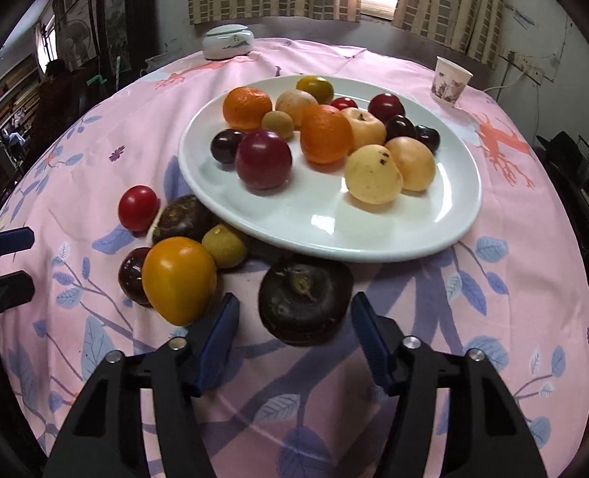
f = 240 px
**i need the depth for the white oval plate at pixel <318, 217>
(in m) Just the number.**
0.150

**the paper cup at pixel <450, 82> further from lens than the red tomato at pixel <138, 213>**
Yes.

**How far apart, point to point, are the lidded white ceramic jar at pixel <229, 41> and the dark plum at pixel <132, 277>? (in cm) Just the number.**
57.5

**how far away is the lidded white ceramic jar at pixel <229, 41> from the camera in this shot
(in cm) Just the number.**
39.8

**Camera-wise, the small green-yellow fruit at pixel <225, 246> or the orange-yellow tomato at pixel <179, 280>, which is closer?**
orange-yellow tomato

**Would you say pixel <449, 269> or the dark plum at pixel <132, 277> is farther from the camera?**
pixel <449, 269>

